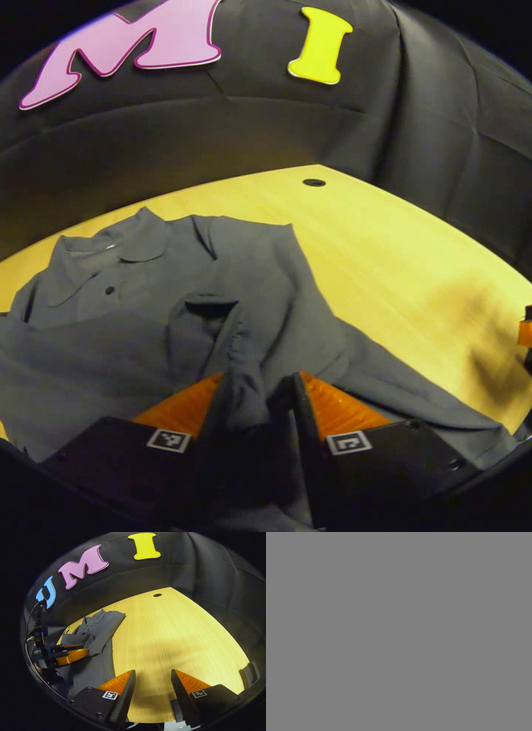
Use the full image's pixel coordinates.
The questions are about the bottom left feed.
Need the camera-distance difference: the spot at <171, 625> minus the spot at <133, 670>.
13.0 cm.
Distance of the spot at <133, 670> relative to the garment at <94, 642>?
22.5 cm.
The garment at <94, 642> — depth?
31.2 cm.
